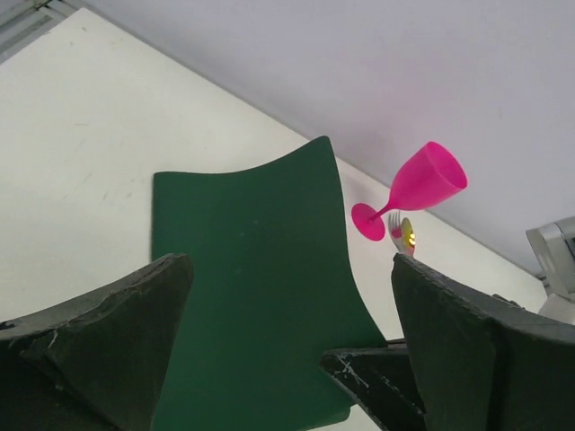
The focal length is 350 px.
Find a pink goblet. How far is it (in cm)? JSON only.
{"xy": [432, 175], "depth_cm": 47.0}
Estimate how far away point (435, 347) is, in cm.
10.4
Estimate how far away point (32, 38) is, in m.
0.440
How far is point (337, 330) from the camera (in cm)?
24.7
